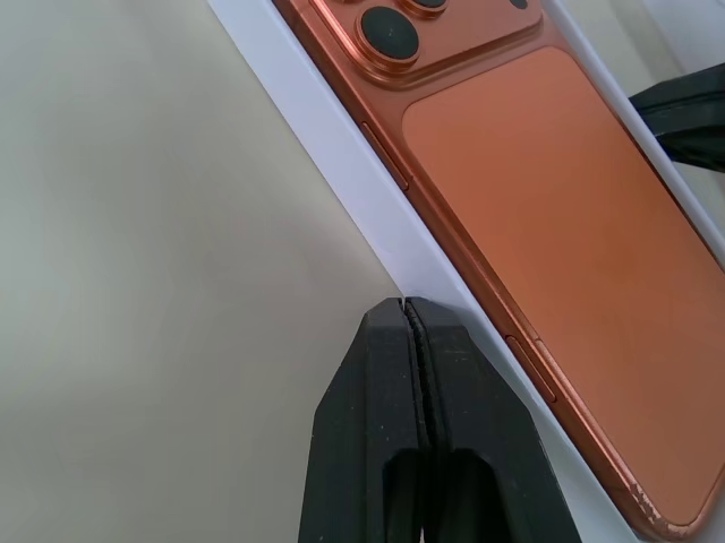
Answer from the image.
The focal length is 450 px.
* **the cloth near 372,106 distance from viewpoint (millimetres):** no cloth in view
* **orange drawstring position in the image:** no orange drawstring visible
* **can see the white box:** yes
